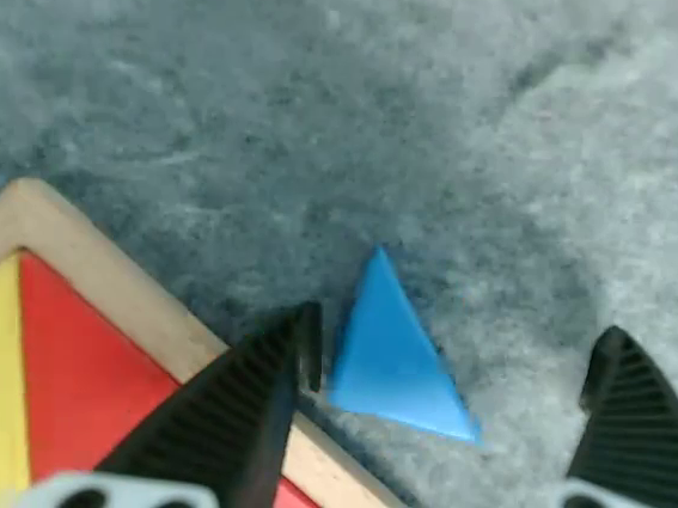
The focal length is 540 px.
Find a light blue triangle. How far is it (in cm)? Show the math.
Location: (394, 360)
Edge pixels: (329, 397), (432, 342)
Apparent span = √((432 - 329)² + (397 - 342)²) = 117 px
Actual span ≈ 2.4 cm
Depth = focal length · actual span / apparent span = 540 · 2.4 / 117 = 11.1 cm
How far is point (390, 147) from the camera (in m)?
0.12
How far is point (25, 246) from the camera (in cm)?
10.4
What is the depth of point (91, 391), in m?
0.10
